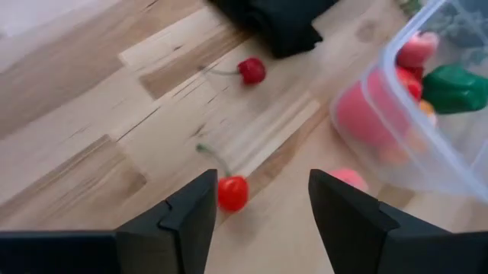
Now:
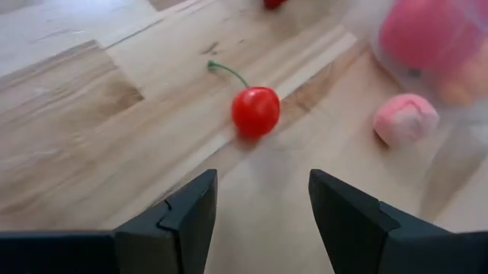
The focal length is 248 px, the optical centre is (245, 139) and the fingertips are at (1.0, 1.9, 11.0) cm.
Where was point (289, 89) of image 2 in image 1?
[259, 161]
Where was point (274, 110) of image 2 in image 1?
[245, 192]
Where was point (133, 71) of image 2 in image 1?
[138, 159]
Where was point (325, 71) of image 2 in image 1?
[290, 139]
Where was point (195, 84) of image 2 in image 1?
[187, 164]
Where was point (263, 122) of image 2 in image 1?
[237, 202]
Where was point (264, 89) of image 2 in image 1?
[238, 177]
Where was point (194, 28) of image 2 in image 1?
[184, 113]
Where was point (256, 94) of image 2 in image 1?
[232, 183]
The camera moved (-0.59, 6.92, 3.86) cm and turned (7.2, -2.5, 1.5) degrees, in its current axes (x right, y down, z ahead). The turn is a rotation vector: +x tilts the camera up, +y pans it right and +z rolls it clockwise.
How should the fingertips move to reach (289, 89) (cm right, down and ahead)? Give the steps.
In image 1: (259, 161)
Lens distortion: small
Without the rotation = (259, 161) rotated by (-7.2, 2.5, -1.5) degrees = (271, 193)
Parallax in y = 193 - 89 = 104 px
Pixels from centre = 193 - 139 = 54 px
Depth = (focal length * move down - pixels from centre * move ahead) / parallax = (248 * 6.92 - 54 * 3.86) / 104 = (1716.16 - 208.44) / 104 = 1507.72 / 104 = 14.5 cm
Right of the camera = (x - centre x) * depth / focal length = (289 - 245) * 14.5 / 248 = 2.6 cm
Down from the camera = (y - centre y) * depth / focal length = (89 - 139) * 14.5 / 248 = -2.9 cm
From the fingertips = (right, down, depth) - fingertips = (2.6, -2.9, 14.5) - (1.0, 1.9, 11.0) = (1.6, -4.8, 3.5) cm
Between the fingers? no
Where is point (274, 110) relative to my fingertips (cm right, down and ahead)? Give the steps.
In image 1: (245, 192)
Lens distortion: small
Without the rotation = (245, 192) rotated by (-7.2, 2.5, -1.5) degrees = (258, 226)
Parallax in y = 226 - 110 = 116 px
Pixels from centre = 226 - 139 = 87 px
Depth = (focal length * move down - pixels from centre * move ahead) / parallax = (248 * 6.92 - 87 * 3.86) / 116 = (1716.16 - 335.82) / 116 = 1380.34 / 116 = 11.9 cm
Right of the camera = (x - centre x) * depth / focal length = (274 - 245) * 11.9 / 248 = 1.4 cm
Down from the camera = (y - centre y) * depth / focal length = (110 - 139) * 11.9 / 248 = -1.4 cm
From the fingertips = (right, down, depth) - fingertips = (1.4, -1.4, 11.9) - (1.0, 1.9, 11.0) = (0.4, -3.3, 0.9) cm
Between the fingers? no
